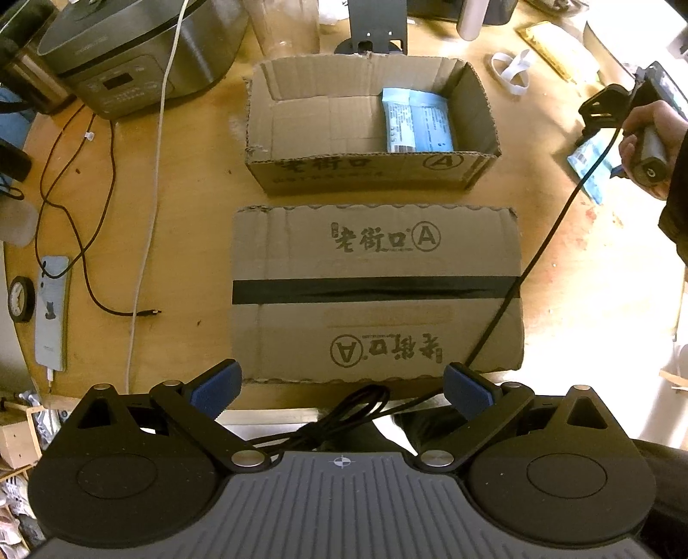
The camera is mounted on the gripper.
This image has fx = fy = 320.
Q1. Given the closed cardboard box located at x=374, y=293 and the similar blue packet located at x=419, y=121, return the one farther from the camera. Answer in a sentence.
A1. Of the pair the closed cardboard box located at x=374, y=293 and the similar blue packet located at x=419, y=121, the one farther out is the similar blue packet.

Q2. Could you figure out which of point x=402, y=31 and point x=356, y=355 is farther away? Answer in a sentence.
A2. From the camera's viewpoint, the farther of point x=402, y=31 and point x=356, y=355 is point x=402, y=31.

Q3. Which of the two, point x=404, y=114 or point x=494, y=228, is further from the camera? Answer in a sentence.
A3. Between point x=404, y=114 and point x=494, y=228, the object deeper in the scene is point x=404, y=114.

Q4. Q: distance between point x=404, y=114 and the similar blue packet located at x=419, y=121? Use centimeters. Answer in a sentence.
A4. The actual distance between point x=404, y=114 and the similar blue packet located at x=419, y=121 is close to 1.8 cm.

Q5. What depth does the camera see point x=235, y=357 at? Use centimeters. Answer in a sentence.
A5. Along the camera's viewing axis, point x=235, y=357 is 21.6 cm out.

